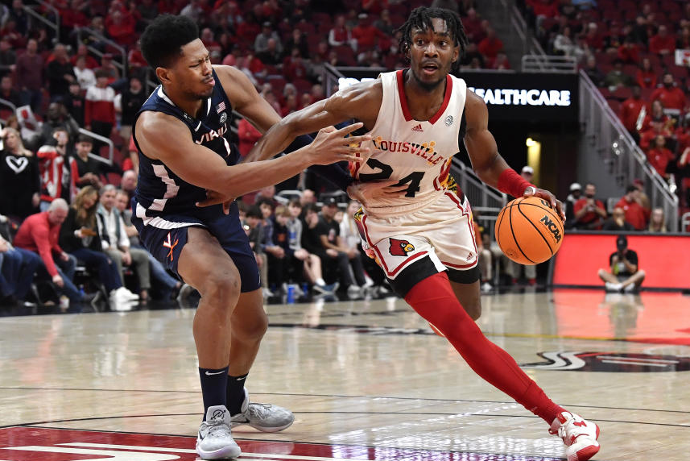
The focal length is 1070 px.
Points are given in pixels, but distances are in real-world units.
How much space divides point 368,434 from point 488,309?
8.21 m

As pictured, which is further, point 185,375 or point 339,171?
point 185,375

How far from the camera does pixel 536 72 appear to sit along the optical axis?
21.6 meters

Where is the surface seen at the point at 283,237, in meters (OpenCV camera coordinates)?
(-0.87, 0.10, 15.30)

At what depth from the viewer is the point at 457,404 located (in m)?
5.74

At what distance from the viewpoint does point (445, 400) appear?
19.4ft

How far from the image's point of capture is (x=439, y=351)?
8295 millimetres

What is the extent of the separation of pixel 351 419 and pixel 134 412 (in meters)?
1.10

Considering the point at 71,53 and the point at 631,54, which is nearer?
the point at 71,53

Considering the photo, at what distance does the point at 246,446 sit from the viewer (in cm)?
469

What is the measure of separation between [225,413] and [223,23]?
678 inches

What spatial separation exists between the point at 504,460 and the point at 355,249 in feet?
40.0

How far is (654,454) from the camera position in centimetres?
433

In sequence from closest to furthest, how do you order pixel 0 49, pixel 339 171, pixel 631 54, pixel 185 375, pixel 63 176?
pixel 339 171 < pixel 185 375 < pixel 63 176 < pixel 0 49 < pixel 631 54

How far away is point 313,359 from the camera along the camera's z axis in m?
7.69

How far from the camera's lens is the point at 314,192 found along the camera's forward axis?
18486 mm

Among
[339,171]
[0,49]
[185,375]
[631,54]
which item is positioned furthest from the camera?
[631,54]

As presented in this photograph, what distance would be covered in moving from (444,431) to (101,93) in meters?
12.8

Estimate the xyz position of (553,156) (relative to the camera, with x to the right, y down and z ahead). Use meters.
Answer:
(4.86, -1.72, 25.01)

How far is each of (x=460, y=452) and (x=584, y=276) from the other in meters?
14.0

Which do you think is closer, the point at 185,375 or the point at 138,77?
the point at 185,375

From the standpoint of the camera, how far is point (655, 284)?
17.3 metres

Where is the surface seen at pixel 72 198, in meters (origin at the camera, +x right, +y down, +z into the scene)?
(-3.45, -0.40, 13.63)
